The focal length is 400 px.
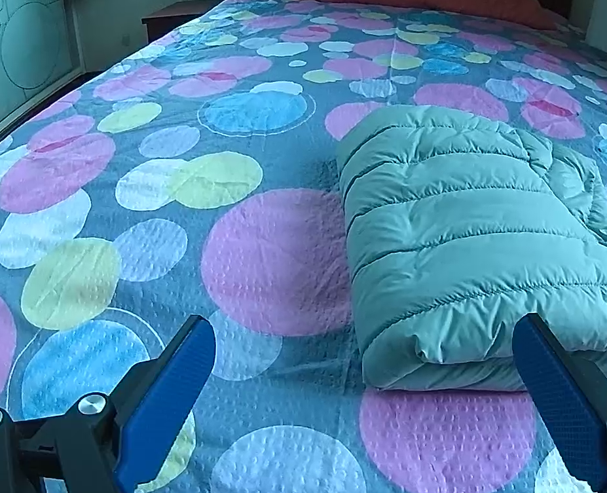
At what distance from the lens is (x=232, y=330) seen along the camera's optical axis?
0.959 ft

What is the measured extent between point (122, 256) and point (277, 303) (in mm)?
150

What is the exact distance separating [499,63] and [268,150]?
0.61 metres

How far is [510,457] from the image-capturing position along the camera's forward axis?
0.20m

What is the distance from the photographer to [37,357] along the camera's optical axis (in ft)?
0.86

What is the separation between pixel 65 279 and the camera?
317mm

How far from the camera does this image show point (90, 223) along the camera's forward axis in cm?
36.9

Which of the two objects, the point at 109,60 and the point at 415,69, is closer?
the point at 415,69

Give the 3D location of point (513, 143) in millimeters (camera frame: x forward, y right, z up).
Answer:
(334, 195, 96)

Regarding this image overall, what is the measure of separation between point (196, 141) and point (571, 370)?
1.554ft

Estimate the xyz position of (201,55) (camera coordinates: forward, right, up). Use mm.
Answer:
(762, -226, 391)

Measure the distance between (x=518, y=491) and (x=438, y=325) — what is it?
0.391 ft

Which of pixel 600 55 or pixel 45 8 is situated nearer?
pixel 600 55

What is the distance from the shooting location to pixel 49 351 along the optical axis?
267 millimetres

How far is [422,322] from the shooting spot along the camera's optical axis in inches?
8.27

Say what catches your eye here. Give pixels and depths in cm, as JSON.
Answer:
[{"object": "pale green quilted puffer jacket", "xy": [476, 248], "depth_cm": 23.3}]

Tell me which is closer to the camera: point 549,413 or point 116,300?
point 549,413

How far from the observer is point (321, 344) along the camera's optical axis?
0.28m
